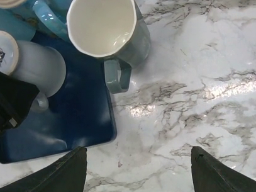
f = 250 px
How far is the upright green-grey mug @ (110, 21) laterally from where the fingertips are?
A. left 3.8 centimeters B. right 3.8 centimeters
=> A. left 3.8 centimeters
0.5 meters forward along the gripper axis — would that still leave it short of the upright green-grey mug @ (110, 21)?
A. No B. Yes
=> A. No
